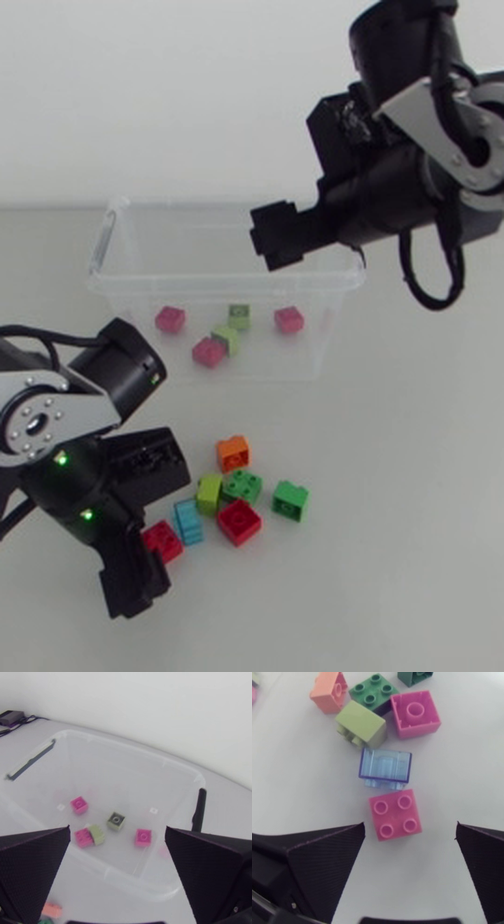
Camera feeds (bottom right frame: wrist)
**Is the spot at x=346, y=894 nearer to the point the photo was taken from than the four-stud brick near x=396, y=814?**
no

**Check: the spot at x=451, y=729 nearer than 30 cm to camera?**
yes

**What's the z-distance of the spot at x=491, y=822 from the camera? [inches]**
4.5 in

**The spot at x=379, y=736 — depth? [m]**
0.107 m

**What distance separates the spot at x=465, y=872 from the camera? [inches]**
4.7 in

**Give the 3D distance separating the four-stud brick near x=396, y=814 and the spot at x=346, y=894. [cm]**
9.9 cm

